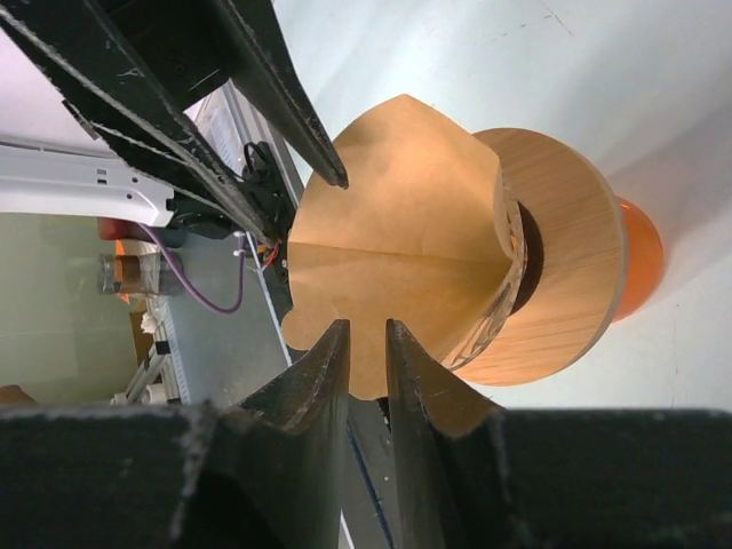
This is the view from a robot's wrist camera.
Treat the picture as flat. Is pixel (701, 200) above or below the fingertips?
Above
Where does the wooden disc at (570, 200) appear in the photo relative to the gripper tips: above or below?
Above
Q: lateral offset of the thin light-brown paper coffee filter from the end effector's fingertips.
Right 0.7 inches
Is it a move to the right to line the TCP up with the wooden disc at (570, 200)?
Yes
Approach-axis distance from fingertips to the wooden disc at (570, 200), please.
2.3 inches
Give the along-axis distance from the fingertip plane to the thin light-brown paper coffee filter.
2.0 inches
